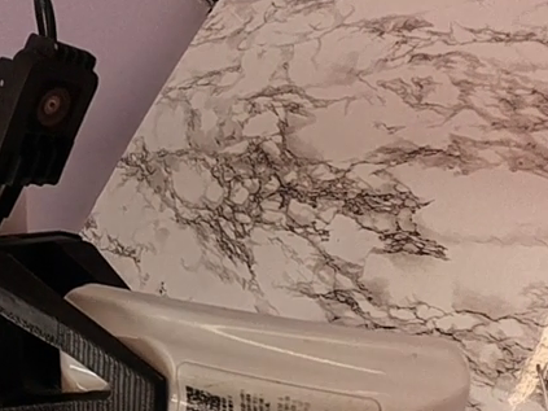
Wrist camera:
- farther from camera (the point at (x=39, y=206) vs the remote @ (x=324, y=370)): The point at (x=39, y=206).
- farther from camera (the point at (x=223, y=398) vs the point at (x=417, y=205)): The point at (x=417, y=205).
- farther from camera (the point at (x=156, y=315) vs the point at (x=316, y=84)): The point at (x=316, y=84).
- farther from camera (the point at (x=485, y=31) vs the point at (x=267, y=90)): The point at (x=267, y=90).
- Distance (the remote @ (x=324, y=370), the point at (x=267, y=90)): 51.6 centimetres.
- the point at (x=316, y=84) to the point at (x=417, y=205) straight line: 21.5 centimetres.
